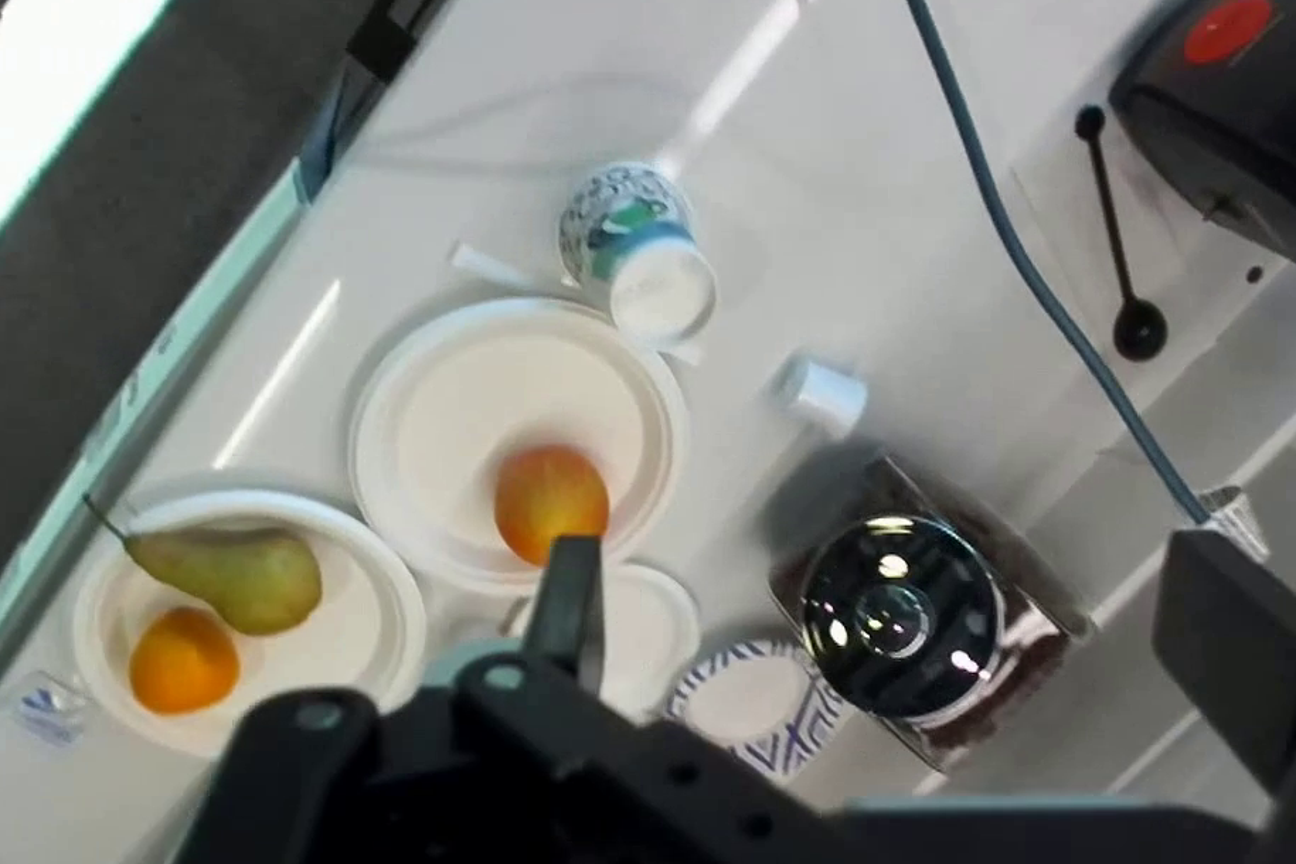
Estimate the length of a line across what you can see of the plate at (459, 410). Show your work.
Real size: about 22.7 cm
Edges: (355, 501), (677, 383)
Apparent size = sqrt((677 - 355)^2 + (501 - 383)^2) = 343 px
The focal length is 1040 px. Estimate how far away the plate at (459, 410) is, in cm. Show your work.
Depth = focal length * real size / apparent size = 1040 * 22.7 / 343 = 68.8 cm
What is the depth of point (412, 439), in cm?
68.8
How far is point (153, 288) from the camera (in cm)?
146.8
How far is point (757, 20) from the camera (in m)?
0.61
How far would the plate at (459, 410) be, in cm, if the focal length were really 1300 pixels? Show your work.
Depth = focal length * real size / apparent size = 1300 * 22.7 / 343 = 86.0 cm
